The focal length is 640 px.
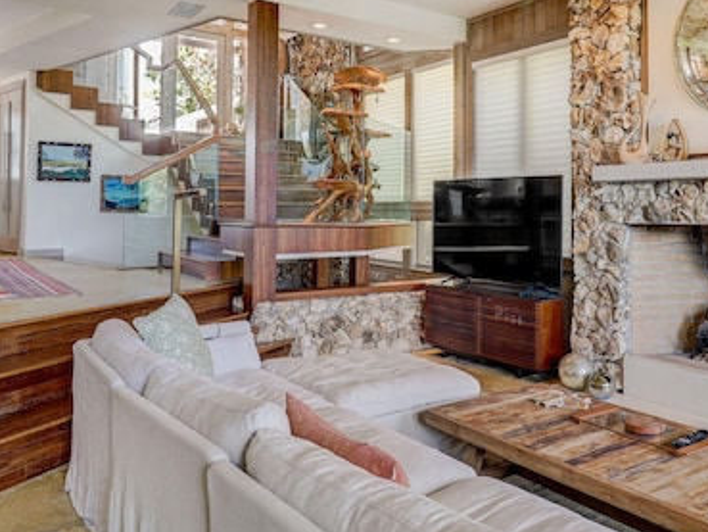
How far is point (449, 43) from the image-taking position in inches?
243

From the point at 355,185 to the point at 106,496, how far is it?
3.88 metres

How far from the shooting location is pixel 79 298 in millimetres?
5040

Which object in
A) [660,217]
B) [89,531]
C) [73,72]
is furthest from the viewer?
[73,72]

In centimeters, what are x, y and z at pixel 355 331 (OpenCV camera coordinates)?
(3, 54, 558)

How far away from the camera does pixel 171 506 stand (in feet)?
6.33

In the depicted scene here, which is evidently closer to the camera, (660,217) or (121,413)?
(121,413)

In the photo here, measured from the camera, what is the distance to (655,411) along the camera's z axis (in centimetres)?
424

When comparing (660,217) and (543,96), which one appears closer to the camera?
(660,217)

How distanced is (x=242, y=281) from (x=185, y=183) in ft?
6.99

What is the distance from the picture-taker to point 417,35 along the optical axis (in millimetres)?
5925

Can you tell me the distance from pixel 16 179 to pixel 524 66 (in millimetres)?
6655

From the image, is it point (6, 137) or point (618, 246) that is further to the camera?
point (6, 137)

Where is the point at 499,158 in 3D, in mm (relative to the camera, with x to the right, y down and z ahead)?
(1422, -1048, 6034)

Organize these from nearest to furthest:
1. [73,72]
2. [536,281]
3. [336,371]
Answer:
[336,371]
[536,281]
[73,72]

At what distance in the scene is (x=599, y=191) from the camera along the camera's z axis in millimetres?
4518

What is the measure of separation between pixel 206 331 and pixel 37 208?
5700 mm

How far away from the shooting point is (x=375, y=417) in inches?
121

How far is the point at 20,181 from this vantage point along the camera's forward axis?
847 cm

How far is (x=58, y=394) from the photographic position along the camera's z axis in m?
3.79

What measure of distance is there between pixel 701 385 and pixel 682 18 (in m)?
2.44

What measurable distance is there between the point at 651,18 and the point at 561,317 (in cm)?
233

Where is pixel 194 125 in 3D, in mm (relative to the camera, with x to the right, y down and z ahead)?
(-2313, -2086, 9495)
